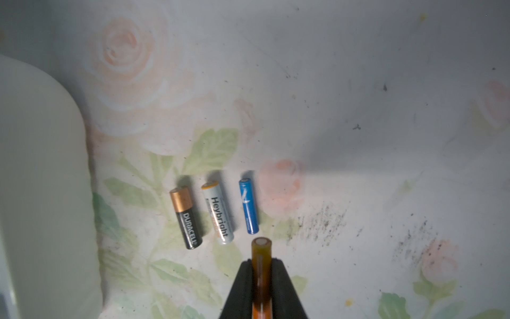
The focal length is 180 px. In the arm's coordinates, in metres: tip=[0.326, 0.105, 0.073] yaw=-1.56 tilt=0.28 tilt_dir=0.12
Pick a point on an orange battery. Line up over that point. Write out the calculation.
Orange battery: at (261, 248)
Where the gripper would land: (257, 265)
Error right in the image ≈ 0.002 m
Error up in the image ≈ 0.014 m
Image right, in the arm's axes = (cos(yaw), sin(yaw)) = (cos(-1.56), sin(-1.56)) = (0.011, -1.000)
Image up, in the arm's axes = (-sin(yaw), cos(yaw)) = (1.000, 0.011)
Move = error right · image right + error up · image up = 0.002 · (0.011, -1.000) + 0.014 · (1.000, 0.011) = (0.014, -0.002) m
New position = tip + move = (0.326, 0.105) + (0.014, -0.002) = (0.340, 0.103) m
Length of the move = √(0.014² + (-0.002)²) = 0.014 m
Lined up before moving (within 0.02 m)? 0.014 < 0.02, so yes
